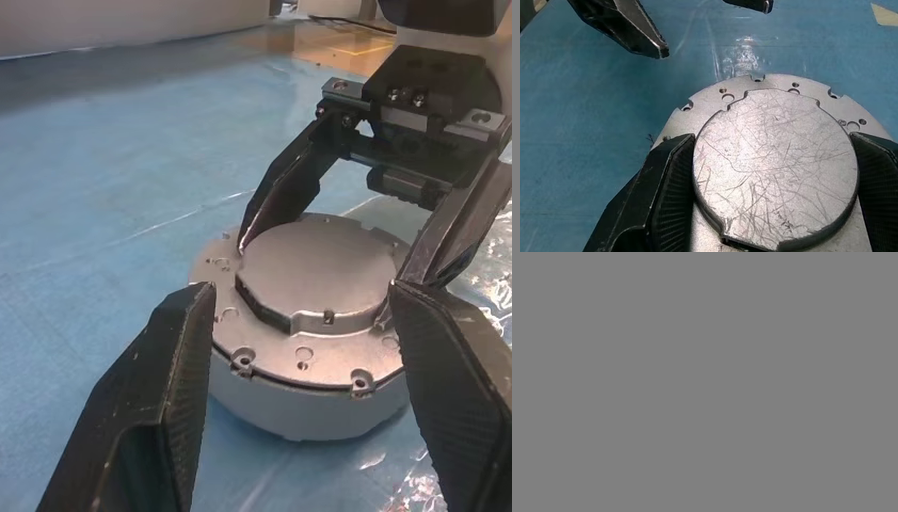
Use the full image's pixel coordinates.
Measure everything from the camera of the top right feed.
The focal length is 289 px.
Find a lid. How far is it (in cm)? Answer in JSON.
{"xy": [773, 161], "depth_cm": 8.9}
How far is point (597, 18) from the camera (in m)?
0.099
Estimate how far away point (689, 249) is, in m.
0.079
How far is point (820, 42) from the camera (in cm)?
19.8
